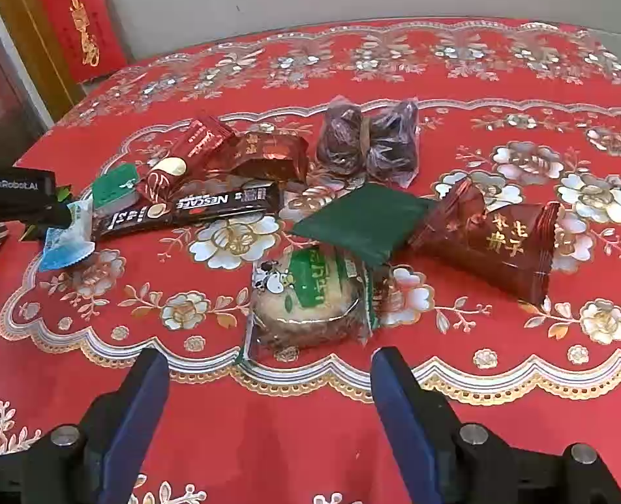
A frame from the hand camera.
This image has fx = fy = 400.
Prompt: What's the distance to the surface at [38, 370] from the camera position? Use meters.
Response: 0.205 m.

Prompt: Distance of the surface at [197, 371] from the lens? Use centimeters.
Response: 19.4 cm.

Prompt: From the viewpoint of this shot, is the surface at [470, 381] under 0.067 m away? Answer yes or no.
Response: No.

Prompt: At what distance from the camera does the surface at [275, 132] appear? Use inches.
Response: 13.6 in.

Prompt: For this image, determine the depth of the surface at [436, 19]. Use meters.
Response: 0.519 m.

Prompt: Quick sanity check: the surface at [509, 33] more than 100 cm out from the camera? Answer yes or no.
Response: No.

